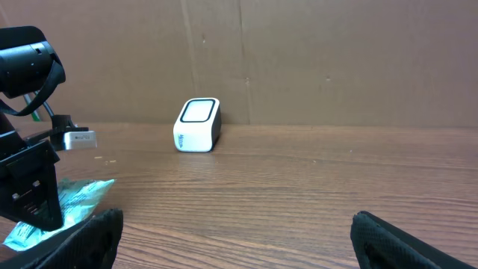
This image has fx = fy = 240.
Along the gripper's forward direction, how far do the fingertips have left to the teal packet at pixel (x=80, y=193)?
Roughly 0.181 meters ahead of the tips.
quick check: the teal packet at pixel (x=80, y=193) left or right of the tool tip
I'd say left.
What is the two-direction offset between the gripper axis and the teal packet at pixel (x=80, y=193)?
Move 0.207 meters to the left and 0.132 meters down.
